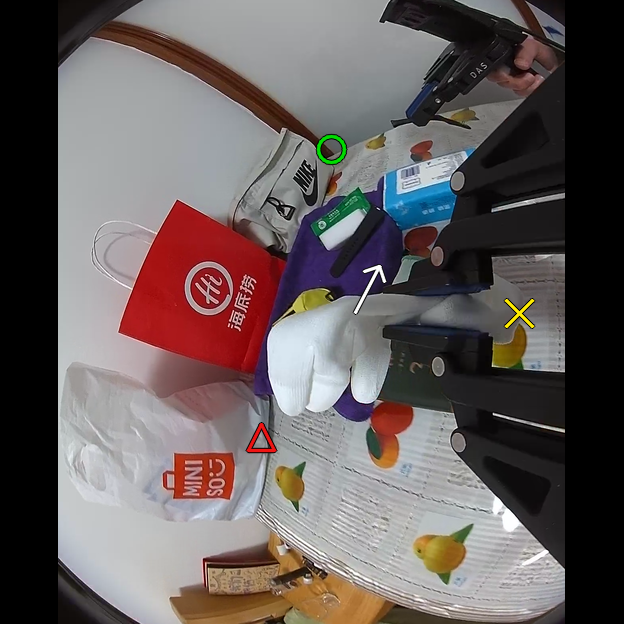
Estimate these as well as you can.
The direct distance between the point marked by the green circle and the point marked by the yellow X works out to 85cm.
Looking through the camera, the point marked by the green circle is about 72cm away.
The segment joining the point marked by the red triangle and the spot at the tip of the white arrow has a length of 30cm.
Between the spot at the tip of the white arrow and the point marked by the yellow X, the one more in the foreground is the point marked by the yellow X.
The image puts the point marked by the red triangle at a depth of 34cm.
